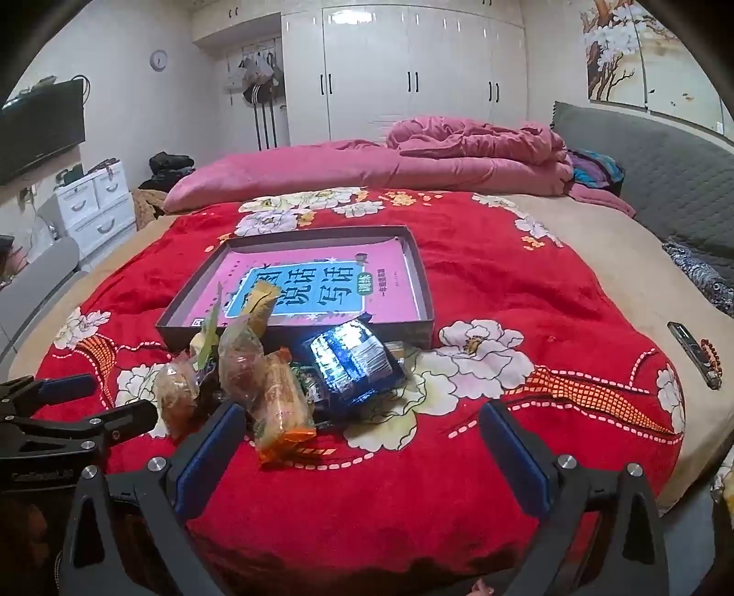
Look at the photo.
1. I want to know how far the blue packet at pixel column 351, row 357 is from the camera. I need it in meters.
0.200
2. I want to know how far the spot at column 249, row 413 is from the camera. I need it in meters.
0.196
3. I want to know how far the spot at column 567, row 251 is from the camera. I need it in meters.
0.375
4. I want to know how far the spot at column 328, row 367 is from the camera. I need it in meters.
0.196
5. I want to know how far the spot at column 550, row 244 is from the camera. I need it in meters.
0.398
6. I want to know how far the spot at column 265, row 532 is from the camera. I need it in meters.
0.138
